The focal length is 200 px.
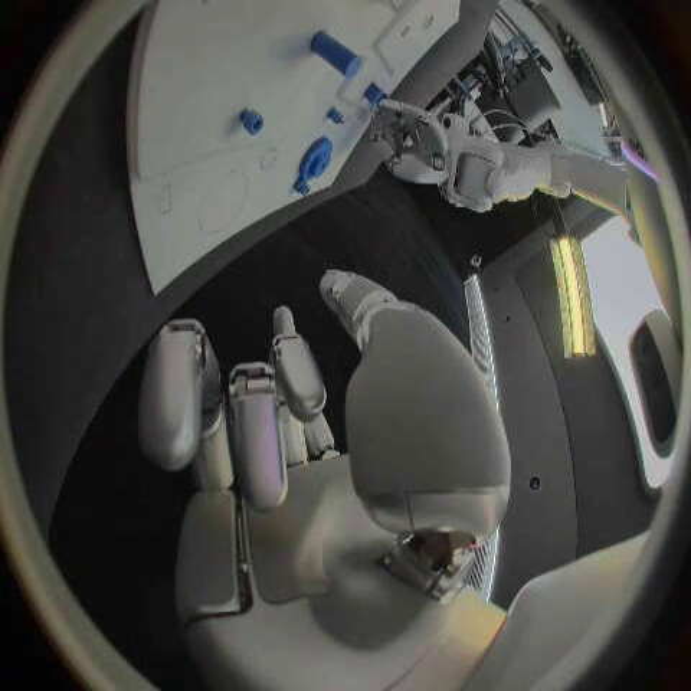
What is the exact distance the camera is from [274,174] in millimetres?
194

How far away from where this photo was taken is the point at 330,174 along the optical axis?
1.117ft

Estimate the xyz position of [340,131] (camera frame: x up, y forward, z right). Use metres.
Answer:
(0.265, 0.231, 0.000)

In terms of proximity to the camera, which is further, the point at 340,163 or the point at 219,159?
the point at 340,163

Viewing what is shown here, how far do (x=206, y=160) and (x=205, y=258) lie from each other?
12.2 centimetres

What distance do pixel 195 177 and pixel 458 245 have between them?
10.657ft

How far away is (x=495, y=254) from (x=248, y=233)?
3.51 meters

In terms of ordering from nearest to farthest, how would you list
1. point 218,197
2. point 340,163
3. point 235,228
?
point 218,197, point 235,228, point 340,163

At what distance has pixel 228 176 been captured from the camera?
0.438ft

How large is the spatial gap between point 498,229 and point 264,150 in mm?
3471

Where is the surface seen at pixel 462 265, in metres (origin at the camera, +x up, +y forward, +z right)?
(1.008, 2.597, 1.922)

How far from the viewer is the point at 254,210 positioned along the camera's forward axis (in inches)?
8.47

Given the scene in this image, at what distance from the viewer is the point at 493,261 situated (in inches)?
95.18

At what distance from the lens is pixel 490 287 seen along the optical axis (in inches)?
89.07

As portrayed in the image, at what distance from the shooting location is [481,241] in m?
2.36

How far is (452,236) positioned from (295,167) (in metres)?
3.04

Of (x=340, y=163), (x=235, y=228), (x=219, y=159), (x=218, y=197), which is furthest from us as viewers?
(x=340, y=163)

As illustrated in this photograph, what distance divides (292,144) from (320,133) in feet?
0.17

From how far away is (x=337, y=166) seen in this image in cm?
33.4

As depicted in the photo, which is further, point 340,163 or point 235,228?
point 340,163

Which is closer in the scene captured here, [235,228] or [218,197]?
[218,197]

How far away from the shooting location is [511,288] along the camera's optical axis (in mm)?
1893

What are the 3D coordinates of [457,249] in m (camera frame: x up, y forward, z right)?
(1.175, 2.516, 1.781)
